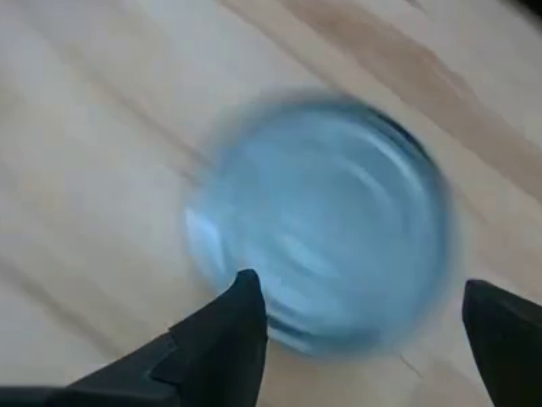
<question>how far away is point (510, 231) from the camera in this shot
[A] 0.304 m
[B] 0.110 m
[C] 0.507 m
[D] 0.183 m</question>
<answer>D</answer>
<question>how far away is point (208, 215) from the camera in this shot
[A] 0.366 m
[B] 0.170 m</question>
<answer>B</answer>
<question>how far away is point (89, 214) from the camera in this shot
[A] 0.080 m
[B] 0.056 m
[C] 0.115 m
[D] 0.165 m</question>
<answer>D</answer>
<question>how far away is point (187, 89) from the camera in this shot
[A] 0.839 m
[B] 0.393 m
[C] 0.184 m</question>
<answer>C</answer>
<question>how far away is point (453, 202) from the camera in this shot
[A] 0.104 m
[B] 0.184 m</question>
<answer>B</answer>
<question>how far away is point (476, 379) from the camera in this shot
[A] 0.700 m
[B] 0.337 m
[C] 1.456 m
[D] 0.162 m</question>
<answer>D</answer>
